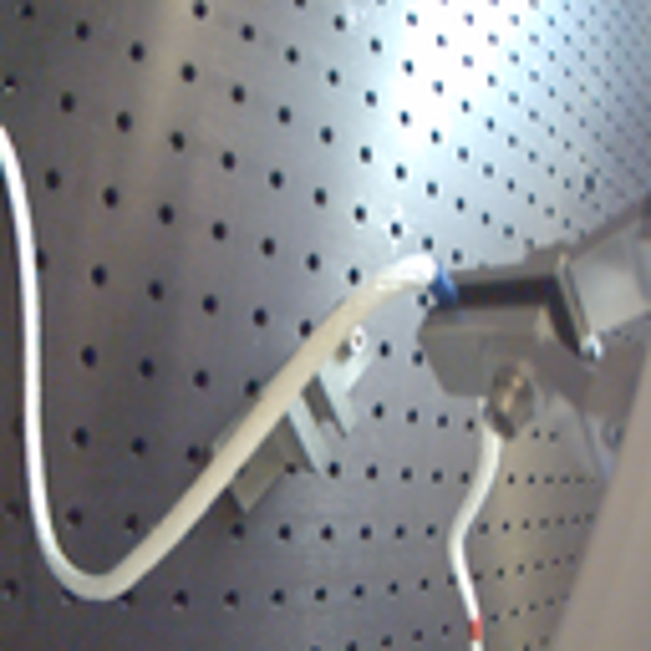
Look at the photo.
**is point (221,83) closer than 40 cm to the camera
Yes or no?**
yes

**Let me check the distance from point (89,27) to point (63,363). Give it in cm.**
10.4 cm

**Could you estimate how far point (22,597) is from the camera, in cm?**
17.7 cm

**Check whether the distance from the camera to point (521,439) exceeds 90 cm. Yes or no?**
no

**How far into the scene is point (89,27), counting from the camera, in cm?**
19.4 cm

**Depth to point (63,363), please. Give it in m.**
0.190 m

